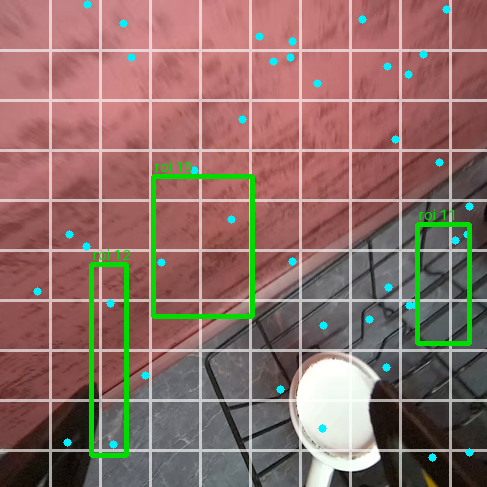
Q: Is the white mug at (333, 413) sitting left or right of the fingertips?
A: right
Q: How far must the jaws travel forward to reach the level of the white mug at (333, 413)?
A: 3.2 inches
